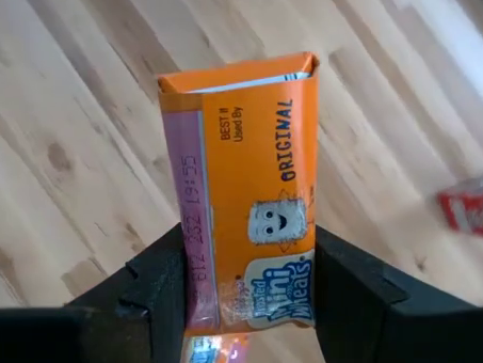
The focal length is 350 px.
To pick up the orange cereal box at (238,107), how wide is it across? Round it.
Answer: Roughly 3 centimetres
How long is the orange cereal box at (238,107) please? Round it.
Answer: Roughly 7 centimetres
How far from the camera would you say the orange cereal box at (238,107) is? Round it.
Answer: Roughly 8 centimetres
